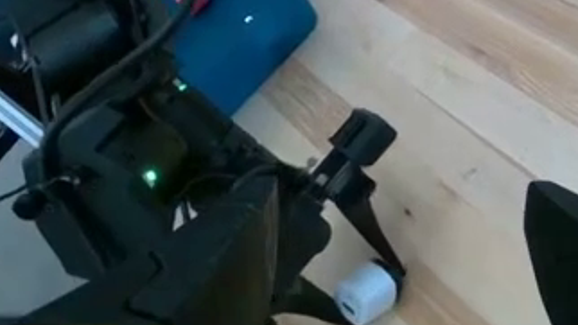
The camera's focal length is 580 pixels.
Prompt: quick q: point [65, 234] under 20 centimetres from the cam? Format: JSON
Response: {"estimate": false}

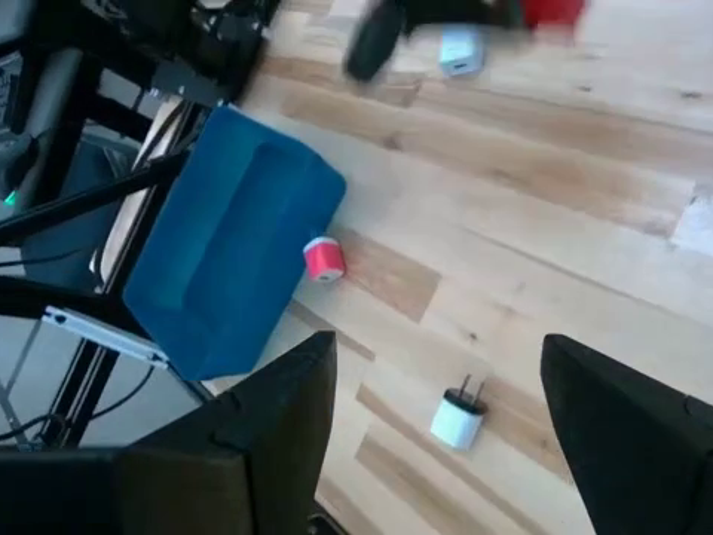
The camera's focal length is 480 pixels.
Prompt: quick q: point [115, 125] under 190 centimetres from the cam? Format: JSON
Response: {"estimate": true}

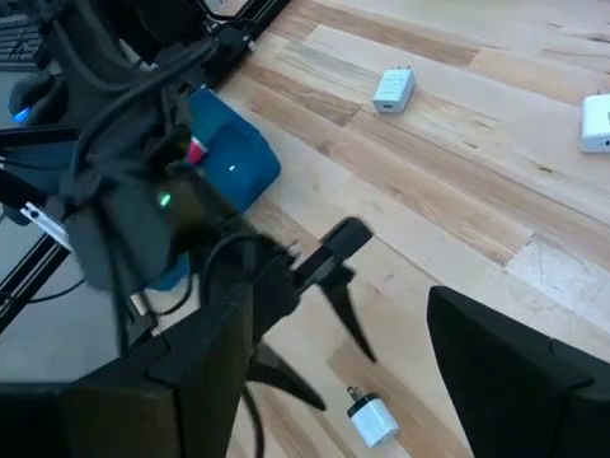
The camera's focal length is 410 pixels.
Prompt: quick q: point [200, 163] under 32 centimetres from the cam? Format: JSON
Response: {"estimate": false}

